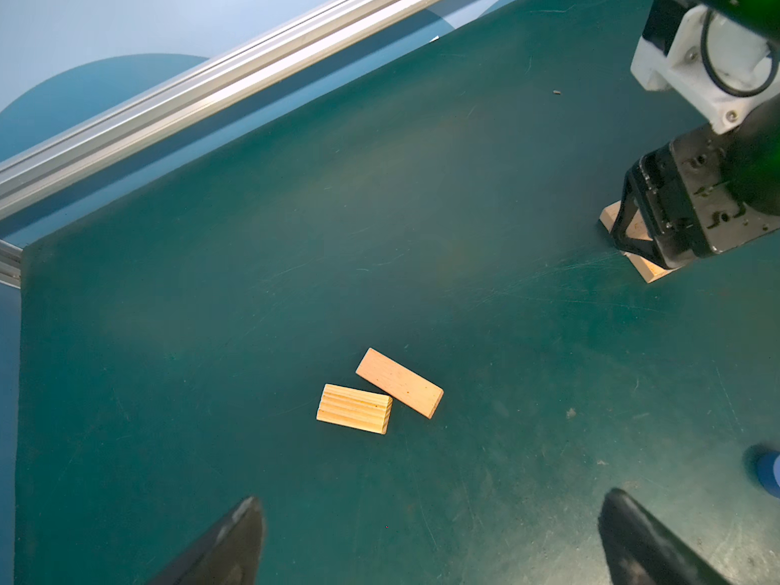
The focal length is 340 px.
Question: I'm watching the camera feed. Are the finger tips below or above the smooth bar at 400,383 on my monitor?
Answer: below

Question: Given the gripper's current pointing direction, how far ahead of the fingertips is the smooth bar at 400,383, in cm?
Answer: 17.3 cm

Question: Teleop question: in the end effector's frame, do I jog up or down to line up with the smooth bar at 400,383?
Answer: down

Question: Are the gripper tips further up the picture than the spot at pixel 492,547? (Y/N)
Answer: Y

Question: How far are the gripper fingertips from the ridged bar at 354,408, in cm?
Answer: 20.4 cm

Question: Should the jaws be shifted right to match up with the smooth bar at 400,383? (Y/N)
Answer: N

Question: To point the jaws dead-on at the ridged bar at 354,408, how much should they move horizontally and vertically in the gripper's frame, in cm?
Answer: left 6.0 cm; down 10.6 cm

